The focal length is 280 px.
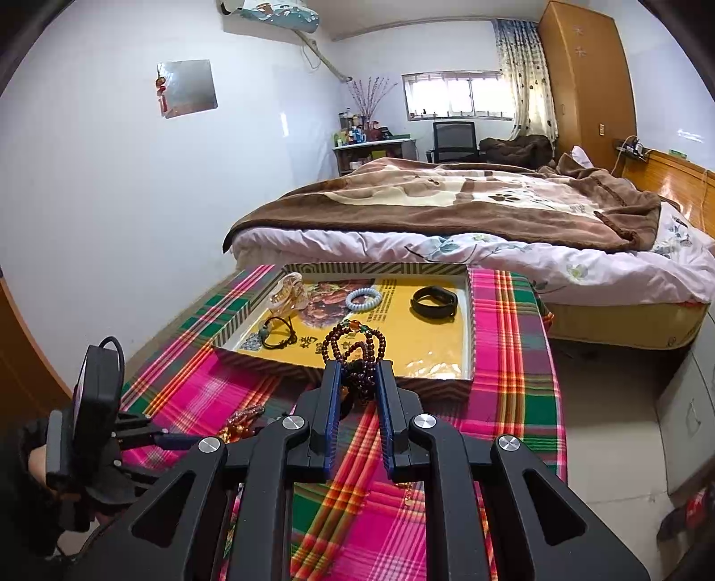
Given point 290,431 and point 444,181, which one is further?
point 444,181

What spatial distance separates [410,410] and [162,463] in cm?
30.5

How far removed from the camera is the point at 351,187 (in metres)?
1.20

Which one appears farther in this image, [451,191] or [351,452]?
[451,191]

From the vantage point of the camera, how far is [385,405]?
0.09m

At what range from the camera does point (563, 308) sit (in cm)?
55.6

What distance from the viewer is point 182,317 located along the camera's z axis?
53.55 inches

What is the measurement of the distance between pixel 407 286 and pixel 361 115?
2.86 m

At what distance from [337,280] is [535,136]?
8.412 feet

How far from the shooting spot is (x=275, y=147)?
1.80 meters

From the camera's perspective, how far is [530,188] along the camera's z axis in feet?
3.54

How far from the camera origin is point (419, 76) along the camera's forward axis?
2089 millimetres

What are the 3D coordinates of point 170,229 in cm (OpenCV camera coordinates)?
(-100.6, -38.7, 121.6)

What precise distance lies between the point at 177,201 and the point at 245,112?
0.82m

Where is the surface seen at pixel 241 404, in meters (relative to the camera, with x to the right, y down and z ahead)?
(-0.132, 0.121, 0.285)

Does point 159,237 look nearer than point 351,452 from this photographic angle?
No

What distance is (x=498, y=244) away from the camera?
24.28 inches

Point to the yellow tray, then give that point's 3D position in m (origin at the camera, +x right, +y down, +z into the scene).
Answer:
[268, 364], at (-0.100, 0.075, 0.301)

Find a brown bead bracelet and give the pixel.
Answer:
[353,343]
